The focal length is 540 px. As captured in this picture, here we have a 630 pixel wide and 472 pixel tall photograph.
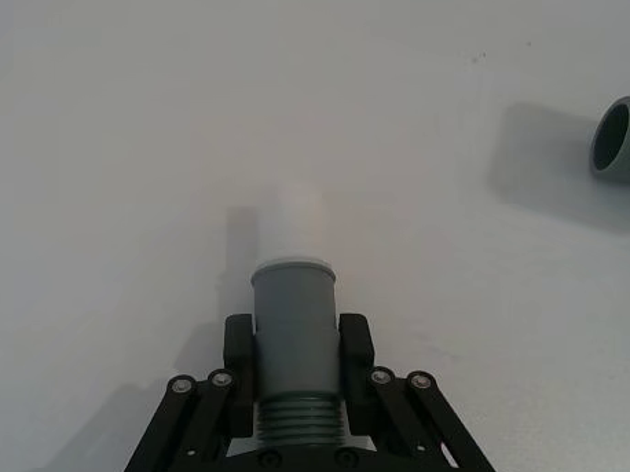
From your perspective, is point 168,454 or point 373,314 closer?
point 168,454

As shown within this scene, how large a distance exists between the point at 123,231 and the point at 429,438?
4.63 inches

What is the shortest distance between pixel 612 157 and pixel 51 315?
217 mm

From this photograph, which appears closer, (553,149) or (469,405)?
(469,405)

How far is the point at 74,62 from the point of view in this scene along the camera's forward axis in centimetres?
20.7

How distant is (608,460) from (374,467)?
4.47 inches

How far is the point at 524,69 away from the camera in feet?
0.827

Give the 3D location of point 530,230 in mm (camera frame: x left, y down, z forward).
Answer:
(-82, -2, 214)

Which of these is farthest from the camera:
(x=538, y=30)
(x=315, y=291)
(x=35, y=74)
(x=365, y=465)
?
(x=538, y=30)

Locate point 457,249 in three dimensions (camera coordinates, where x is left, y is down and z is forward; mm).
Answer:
(-52, 5, 204)

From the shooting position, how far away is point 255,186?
198 mm

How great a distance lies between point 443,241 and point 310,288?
65 millimetres

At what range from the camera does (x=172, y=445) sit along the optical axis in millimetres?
130

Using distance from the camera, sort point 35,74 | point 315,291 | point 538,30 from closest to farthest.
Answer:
point 315,291 < point 35,74 < point 538,30

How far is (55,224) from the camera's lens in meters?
0.178

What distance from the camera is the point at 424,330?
7.38 inches

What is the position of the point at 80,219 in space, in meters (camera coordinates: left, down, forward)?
(0.080, -0.006, 0.180)

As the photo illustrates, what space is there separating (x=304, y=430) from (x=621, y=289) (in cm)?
14.0

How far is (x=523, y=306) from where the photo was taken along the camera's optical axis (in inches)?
7.86

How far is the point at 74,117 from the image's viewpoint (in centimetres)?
19.7

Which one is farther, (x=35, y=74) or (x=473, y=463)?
(x=35, y=74)

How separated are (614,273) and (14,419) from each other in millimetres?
217

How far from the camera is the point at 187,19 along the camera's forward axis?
0.225 metres
